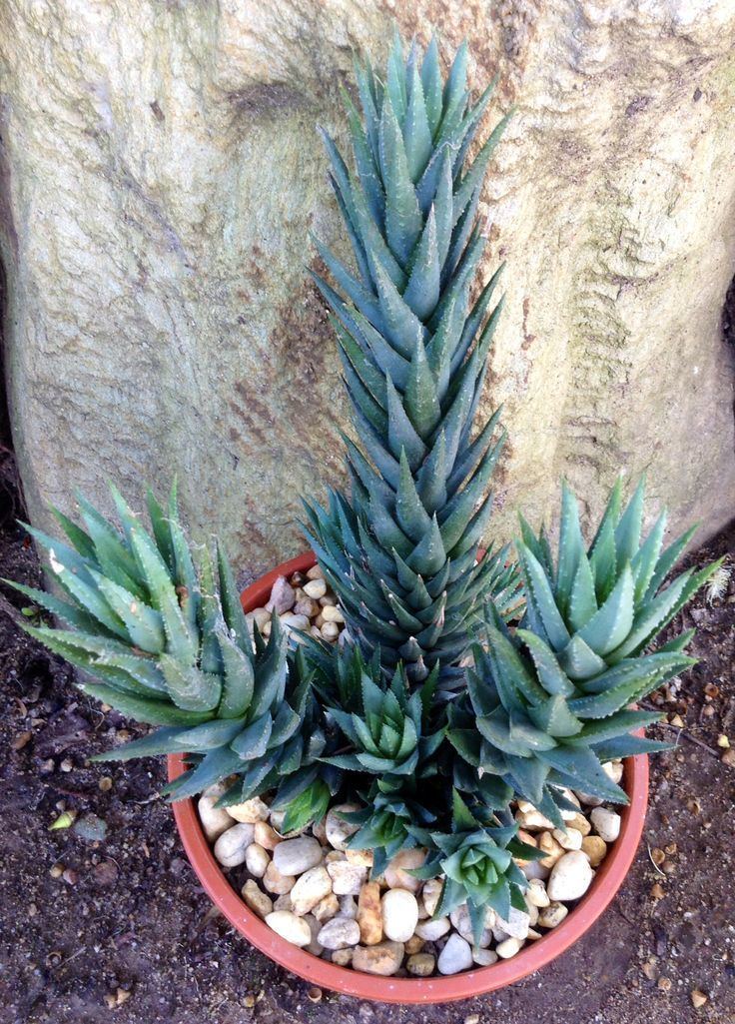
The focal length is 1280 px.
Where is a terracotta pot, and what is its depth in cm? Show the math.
Pixel: (438, 983)
Endpoints: (189, 856), (598, 913)
Size in pixels = √((598 − 189)² + (913 − 856)²) = 413 px
Actual size ≈ 21.7 cm
Distance = focal length × actual size / size in pixels = 1280 × 21.7 / 413 = 67.3 cm
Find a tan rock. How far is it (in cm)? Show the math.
Pixel: (369, 913)
Endpoints: (368, 882), (370, 945)
Size in pixels = √((370 − 368)² + (945 − 882)²) = 63 px
Actual size ≈ 3.3 cm
Distance = focal length × actual size / size in pixels = 1280 × 3.3 / 63 = 67.0 cm
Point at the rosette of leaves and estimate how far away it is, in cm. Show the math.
Pixel: (413, 371)
Endpoints: (413, 48), (413, 678)
Size in pixels = 678 − 48 = 630 px
Actual size ≈ 28.3 cm
Distance = focal length × actual size / size in pixels = 1280 × 28.3 / 630 = 57.5 cm
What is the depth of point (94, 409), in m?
0.81
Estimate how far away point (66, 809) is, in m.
0.85
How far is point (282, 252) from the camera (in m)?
0.70
